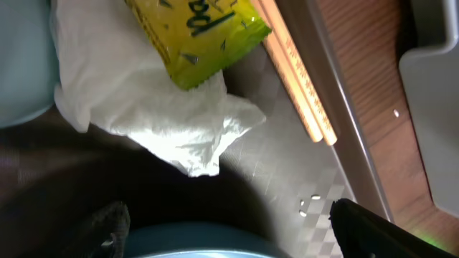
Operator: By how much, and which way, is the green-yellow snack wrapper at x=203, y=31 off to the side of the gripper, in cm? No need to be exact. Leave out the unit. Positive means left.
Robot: +1
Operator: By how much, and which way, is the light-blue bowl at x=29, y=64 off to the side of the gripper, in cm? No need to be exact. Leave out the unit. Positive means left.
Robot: +7
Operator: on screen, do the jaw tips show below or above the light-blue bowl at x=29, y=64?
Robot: below
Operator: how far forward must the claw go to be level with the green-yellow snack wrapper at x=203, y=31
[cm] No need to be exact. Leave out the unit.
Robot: 4
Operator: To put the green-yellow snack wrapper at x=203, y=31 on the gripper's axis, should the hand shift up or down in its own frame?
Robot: up
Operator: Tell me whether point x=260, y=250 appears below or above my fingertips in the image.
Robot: below
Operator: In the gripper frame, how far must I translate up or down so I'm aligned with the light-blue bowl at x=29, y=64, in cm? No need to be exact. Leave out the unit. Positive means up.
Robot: +6
